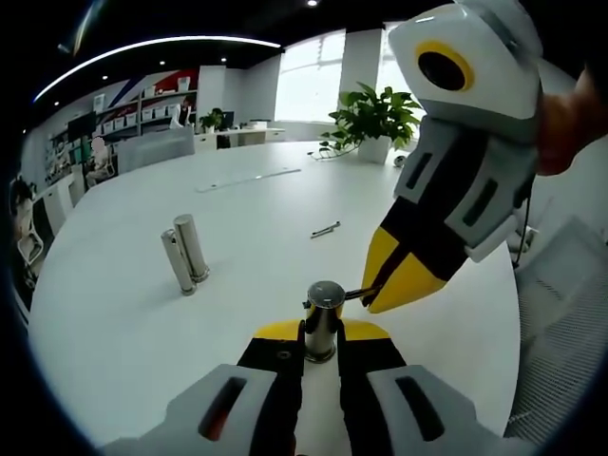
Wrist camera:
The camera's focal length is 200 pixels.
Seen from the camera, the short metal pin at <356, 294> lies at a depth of 10.9 cm.
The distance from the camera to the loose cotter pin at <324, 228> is 28.5 cm.
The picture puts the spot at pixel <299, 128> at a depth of 332.2 cm.
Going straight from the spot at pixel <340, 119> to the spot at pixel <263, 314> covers 78.2 cm.
